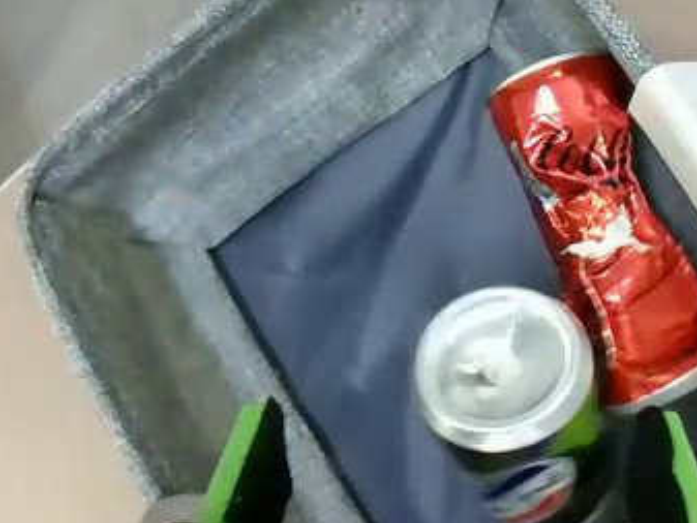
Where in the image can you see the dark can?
(503, 368)

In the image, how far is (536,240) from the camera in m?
0.322

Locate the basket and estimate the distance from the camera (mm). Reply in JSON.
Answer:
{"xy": [160, 228], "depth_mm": 337}

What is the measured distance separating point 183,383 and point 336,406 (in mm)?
79

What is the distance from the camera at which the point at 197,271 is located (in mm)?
351

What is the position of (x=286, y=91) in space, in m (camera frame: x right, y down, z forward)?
(-0.026, -0.069, 0.300)

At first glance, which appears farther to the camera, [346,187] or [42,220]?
[346,187]

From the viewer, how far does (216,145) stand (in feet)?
1.014

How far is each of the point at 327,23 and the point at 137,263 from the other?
0.130 metres

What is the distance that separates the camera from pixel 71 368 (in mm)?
385

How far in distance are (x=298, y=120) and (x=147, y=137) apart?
0.218 ft

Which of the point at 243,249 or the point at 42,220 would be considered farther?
the point at 243,249

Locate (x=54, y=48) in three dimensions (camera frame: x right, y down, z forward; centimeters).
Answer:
(-59.7, -42.8, 140.1)

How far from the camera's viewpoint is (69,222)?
28.7 cm

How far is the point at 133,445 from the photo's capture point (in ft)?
0.813

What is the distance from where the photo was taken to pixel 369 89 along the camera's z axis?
32.1 centimetres

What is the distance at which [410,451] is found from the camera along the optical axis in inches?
13.05

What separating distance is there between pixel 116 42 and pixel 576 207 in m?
1.294

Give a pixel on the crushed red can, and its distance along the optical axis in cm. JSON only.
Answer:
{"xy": [607, 236], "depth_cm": 24.1}
